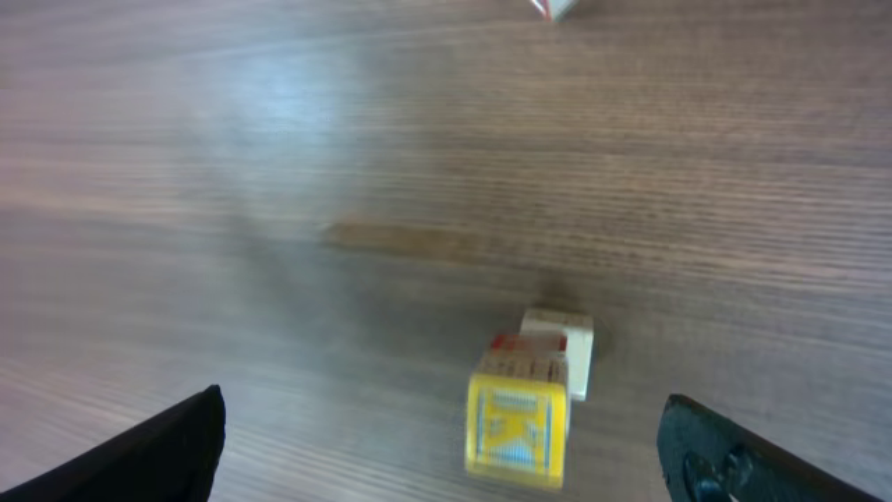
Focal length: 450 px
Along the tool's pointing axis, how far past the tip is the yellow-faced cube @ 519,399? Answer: 3.4cm.
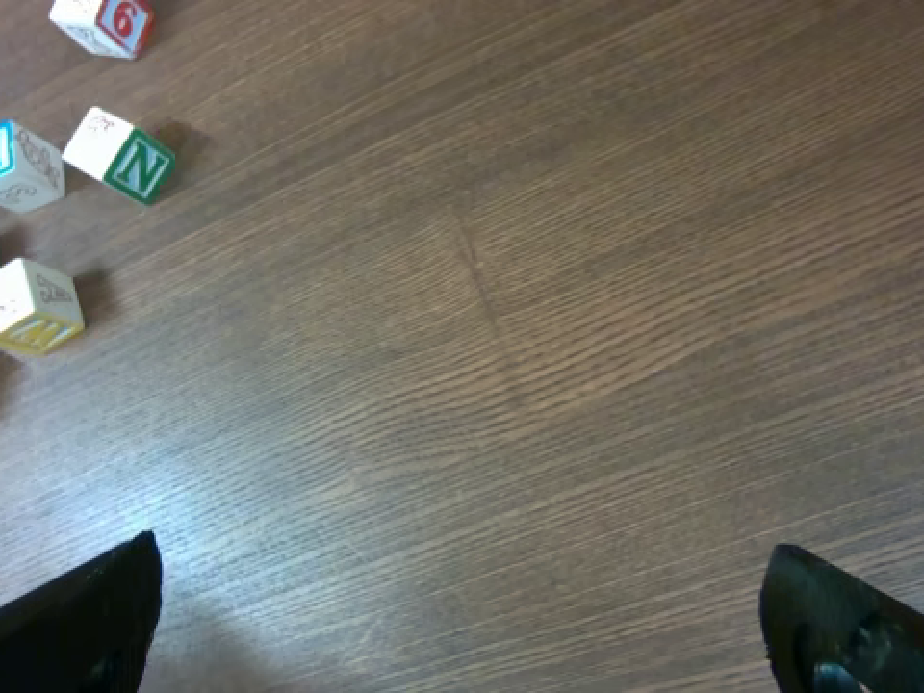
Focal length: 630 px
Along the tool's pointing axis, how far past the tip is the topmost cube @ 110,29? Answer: 28.5cm.
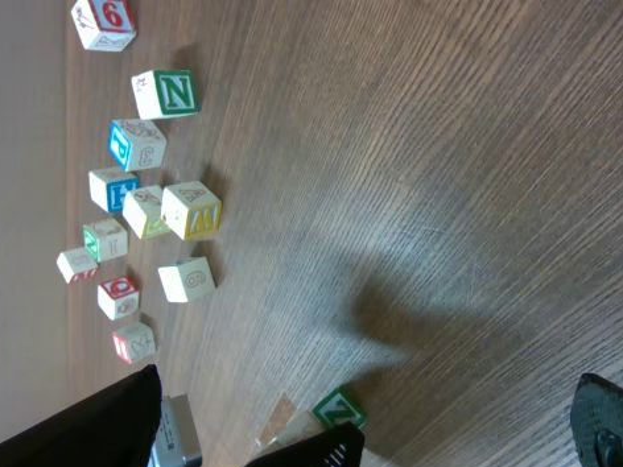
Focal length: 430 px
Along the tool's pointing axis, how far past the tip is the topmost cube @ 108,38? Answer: 28.6cm.
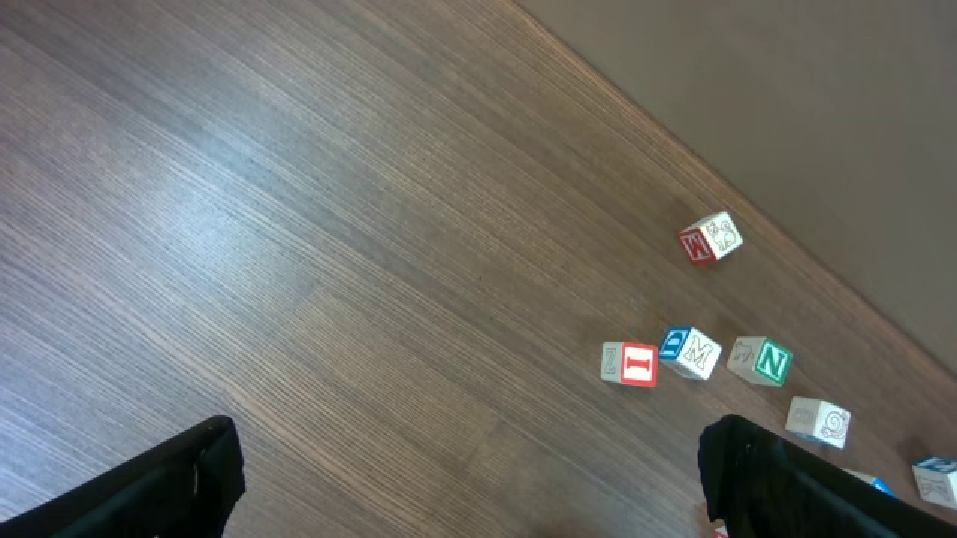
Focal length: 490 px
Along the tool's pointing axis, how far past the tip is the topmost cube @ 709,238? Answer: 28.6cm.
